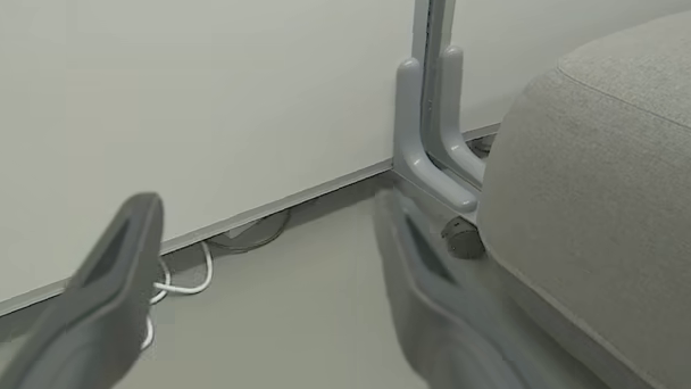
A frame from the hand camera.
Q: What depth would a depth sensor at the camera report for the point at [423, 1]? [cm] Format: JSON
A: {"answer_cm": 76.9}
Q: Which is the more distant of the point at [174, 356] and the point at [466, 108]? Format: JSON
A: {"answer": "point at [466, 108]"}
Q: please estimate depth for the point at [617, 358]
[cm] Format: JSON
A: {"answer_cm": 54.1}
Q: Kindly provide the distance between the point at [174, 356] and the point at [594, 217]. [cm] Format: JSON
A: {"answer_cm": 50.0}
Q: The point at [208, 365] or the point at [594, 217], farther from camera? Format: JSON
A: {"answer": "point at [208, 365]"}
